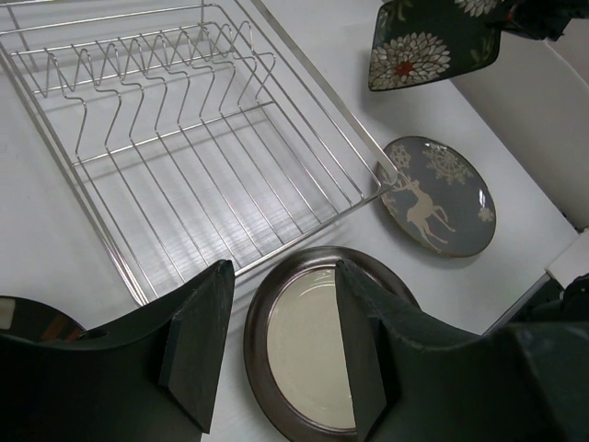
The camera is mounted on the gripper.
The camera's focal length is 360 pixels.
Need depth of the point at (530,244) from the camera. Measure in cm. ~59.8 cm
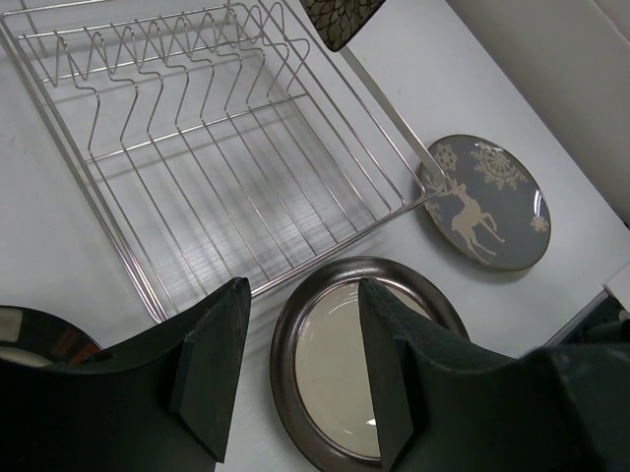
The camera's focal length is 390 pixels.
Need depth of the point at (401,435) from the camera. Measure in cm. ~7.6 cm
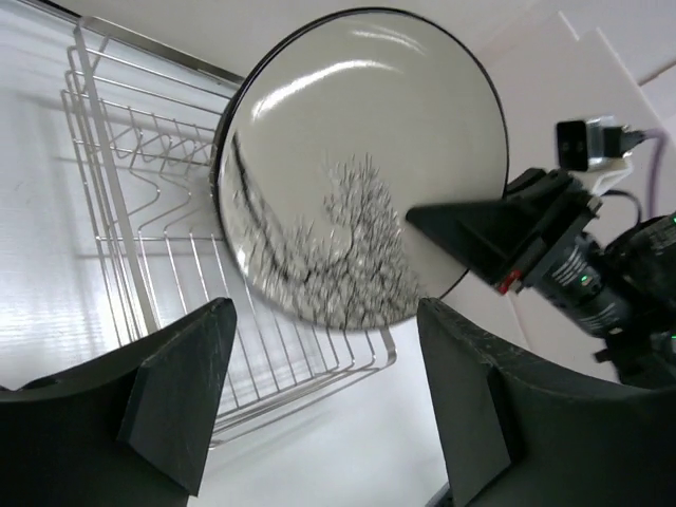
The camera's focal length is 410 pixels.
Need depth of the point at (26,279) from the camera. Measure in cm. ~34.8 cm
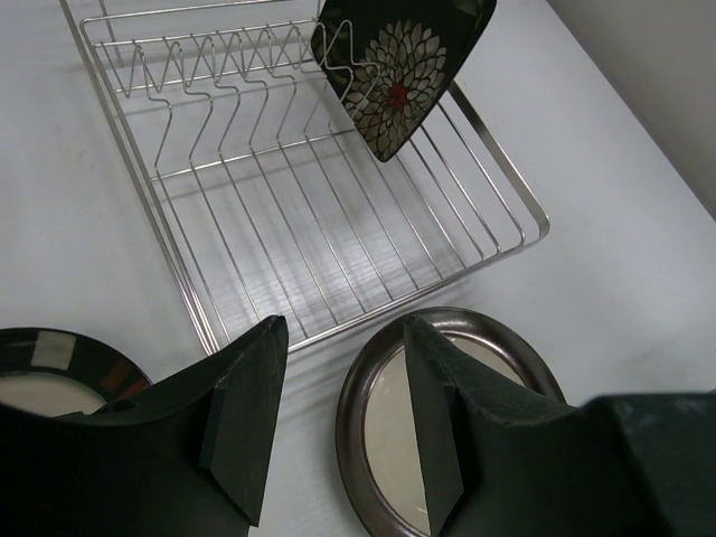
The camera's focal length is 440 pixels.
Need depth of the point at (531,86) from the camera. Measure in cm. ~63.7 cm
